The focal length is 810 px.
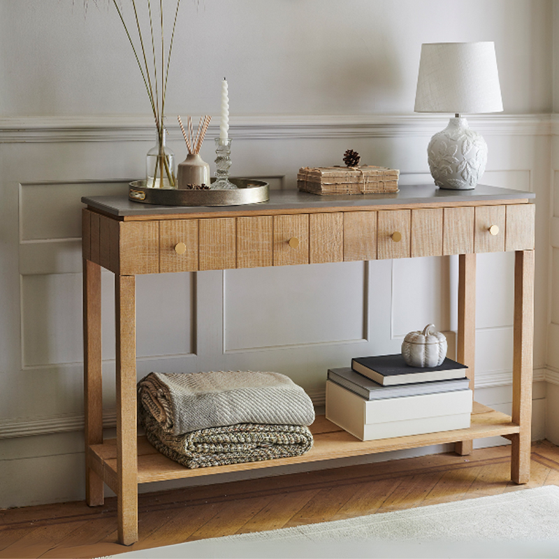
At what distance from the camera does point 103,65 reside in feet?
7.47

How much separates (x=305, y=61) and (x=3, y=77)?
89cm

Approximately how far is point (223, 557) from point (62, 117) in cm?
125

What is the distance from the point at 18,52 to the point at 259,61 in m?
0.69

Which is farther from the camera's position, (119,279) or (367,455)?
(367,455)

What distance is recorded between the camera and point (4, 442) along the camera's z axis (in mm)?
2316

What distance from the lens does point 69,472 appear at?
7.86ft

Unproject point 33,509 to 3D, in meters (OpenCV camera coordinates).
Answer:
(-0.71, 0.66, 2.33)

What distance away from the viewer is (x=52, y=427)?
2.35 metres

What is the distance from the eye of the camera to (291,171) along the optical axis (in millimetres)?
2523

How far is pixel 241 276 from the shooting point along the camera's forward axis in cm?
251

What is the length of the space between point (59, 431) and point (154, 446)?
0.31 m

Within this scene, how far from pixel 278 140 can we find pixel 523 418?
3.73 feet

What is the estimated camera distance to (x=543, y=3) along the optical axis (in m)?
2.77

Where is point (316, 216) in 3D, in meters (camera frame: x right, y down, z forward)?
(0.10, -0.16, 2.12)

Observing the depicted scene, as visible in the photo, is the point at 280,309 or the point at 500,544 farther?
the point at 280,309

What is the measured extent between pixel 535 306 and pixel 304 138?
42.6 inches

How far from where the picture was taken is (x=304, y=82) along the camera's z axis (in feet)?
8.20

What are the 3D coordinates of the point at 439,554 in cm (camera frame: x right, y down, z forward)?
(41, 70, 206)

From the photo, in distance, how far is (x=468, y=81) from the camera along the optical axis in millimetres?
2350
